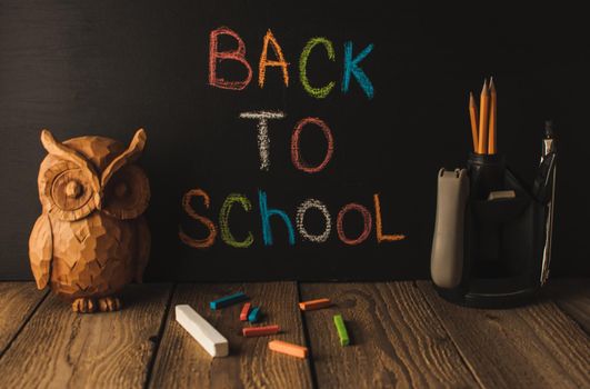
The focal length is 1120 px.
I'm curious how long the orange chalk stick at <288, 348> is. 30 mm
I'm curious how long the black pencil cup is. 129 mm
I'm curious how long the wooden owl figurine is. 144 mm
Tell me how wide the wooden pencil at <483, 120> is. 7 mm
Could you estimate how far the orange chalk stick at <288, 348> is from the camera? 872 mm
